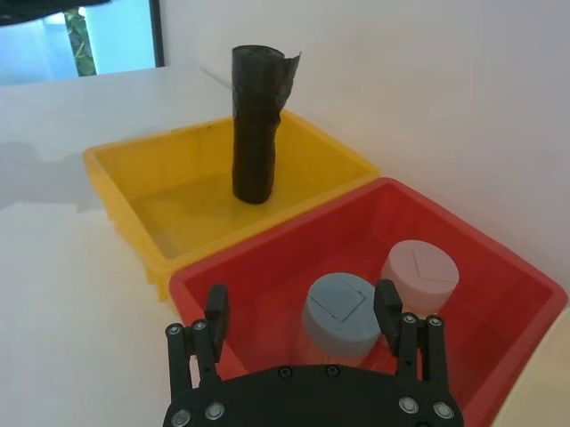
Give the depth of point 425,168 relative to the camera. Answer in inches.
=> 15.2 in
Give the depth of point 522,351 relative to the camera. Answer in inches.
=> 8.3 in
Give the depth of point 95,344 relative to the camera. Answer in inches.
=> 10.2 in
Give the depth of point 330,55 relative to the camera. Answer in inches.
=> 16.8 in
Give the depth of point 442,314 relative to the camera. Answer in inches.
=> 11.9 in
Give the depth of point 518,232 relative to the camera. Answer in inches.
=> 13.2 in
